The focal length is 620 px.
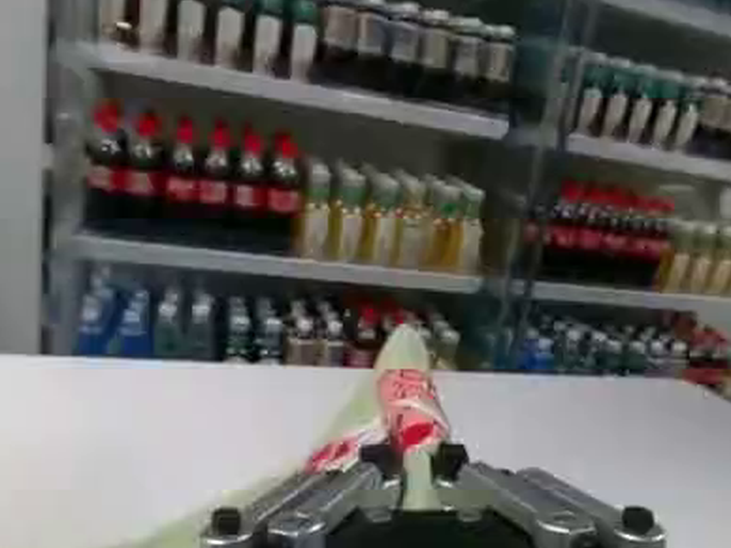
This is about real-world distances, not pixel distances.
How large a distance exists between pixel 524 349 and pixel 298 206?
709mm

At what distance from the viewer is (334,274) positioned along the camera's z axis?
1.347 m

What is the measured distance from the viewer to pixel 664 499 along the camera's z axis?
19.25 inches

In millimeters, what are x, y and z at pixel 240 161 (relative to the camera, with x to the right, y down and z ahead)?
(-258, -232, 1302)

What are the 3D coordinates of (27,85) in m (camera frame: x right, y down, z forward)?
(-0.871, -0.484, 1.628)

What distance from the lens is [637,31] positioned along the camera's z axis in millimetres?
1644

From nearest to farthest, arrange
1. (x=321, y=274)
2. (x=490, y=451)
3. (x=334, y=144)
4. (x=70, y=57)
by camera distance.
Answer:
(x=490, y=451)
(x=70, y=57)
(x=321, y=274)
(x=334, y=144)

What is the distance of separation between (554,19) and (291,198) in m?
0.657

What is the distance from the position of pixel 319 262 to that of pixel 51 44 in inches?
24.36

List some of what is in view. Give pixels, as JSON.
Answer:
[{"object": "printed cloth", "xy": [407, 398]}]

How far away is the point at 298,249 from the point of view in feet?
4.486

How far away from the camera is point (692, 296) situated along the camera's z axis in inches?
64.42

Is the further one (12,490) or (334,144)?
(334,144)

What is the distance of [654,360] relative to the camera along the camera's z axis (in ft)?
5.478

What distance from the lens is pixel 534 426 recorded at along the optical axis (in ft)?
1.902

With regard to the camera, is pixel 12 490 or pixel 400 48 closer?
pixel 12 490

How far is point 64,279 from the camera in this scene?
47.38 inches

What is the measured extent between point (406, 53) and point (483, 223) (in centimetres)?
42.5
